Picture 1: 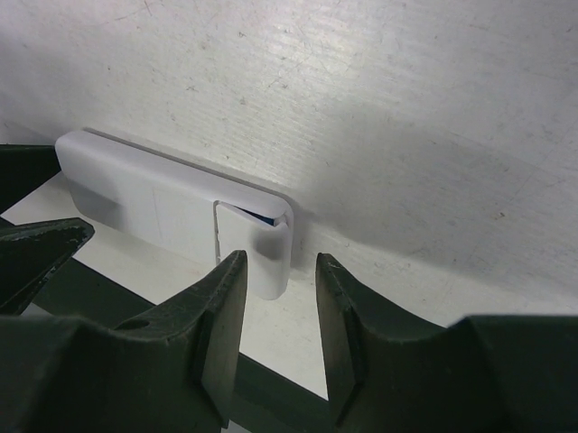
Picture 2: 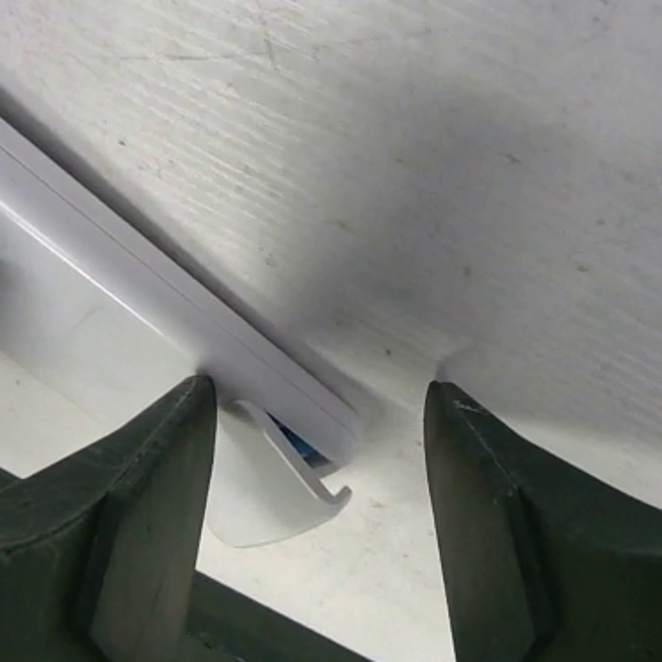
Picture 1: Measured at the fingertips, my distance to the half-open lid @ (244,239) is 2.3 cm.
